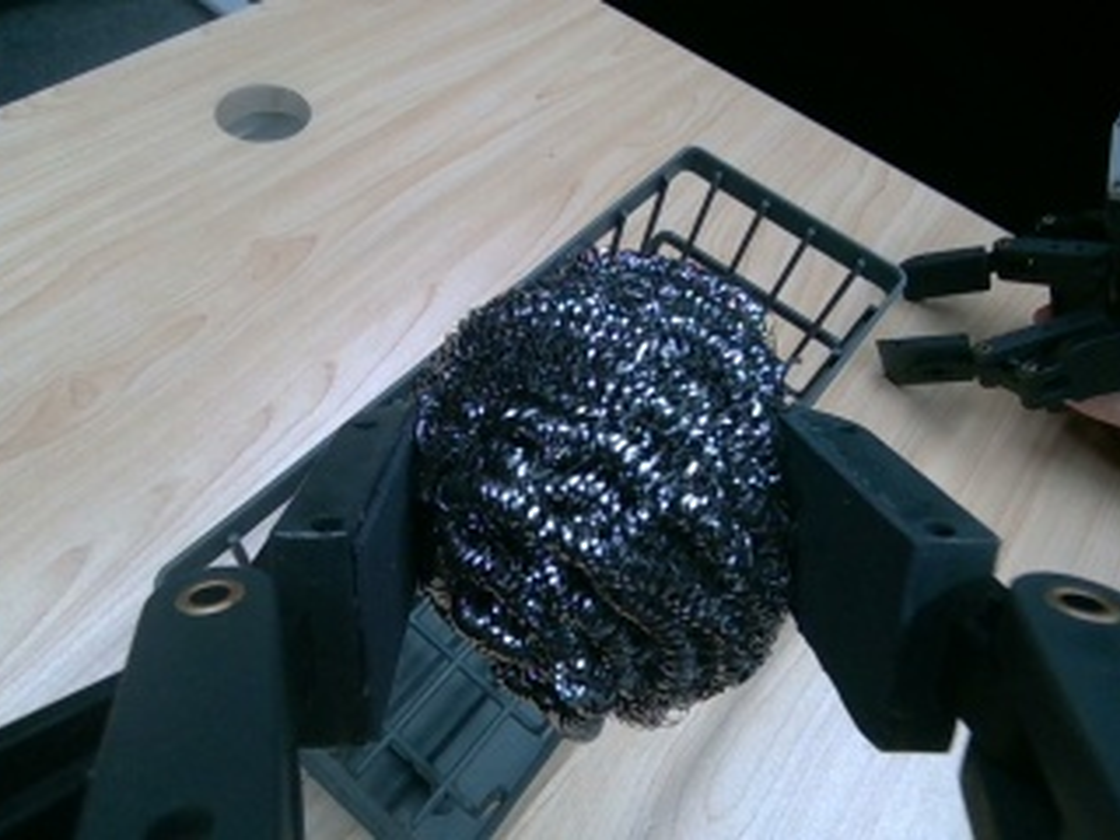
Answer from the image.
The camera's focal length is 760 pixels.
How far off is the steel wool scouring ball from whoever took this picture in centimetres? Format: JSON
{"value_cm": 8.8}

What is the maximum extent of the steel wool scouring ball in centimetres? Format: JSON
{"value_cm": 6.2}

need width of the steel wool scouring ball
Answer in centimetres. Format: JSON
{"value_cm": 4.3}

